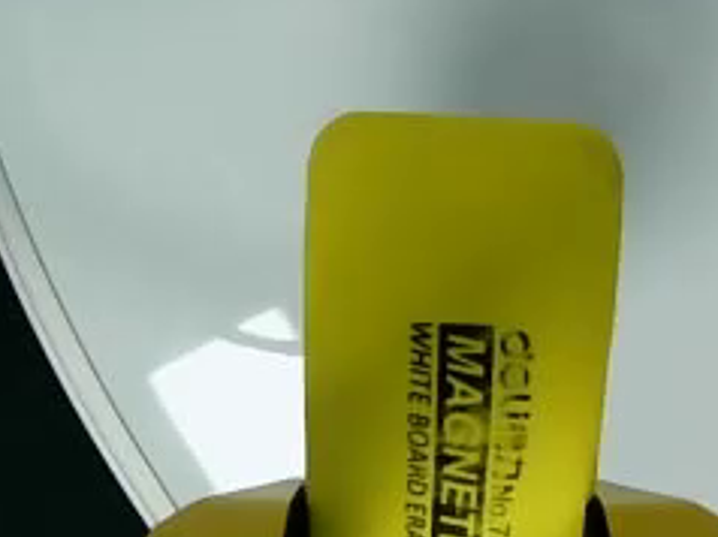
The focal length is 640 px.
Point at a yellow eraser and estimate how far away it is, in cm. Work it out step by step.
Pixel: (463, 233)
Endpoints: (305, 404), (597, 416)
Size in pixels = sqrt((597 - 305)^2 + (416 - 404)^2) = 292 px
True size: about 4.5 cm
Depth = focal length * true size / size in pixels = 640 * 4.5 / 292 = 9.9 cm
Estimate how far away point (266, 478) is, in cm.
22.7
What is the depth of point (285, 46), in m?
0.221
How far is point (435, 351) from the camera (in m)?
0.093
